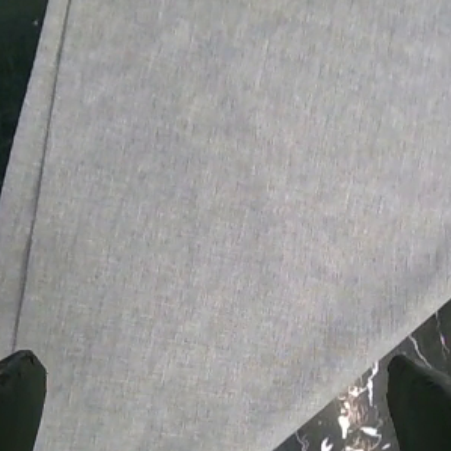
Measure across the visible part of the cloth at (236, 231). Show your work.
Physical size ≈ 26.8 cm
Opposite edges: (48, 9), (358, 374)
Size in pixels = √((358 − 48)² + (374 − 9)²) = 479 px
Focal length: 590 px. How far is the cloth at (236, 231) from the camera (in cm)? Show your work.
Depth = focal length × physical size / size in pixels = 590 × 26.8 / 479 = 33.0 cm
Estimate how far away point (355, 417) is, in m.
0.37
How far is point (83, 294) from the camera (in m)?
0.30
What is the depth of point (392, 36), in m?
0.37
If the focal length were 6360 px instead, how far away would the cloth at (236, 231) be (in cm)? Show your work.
Depth = focal length × physical size / size in pixels = 6360 × 26.8 / 479 = 355.8 cm
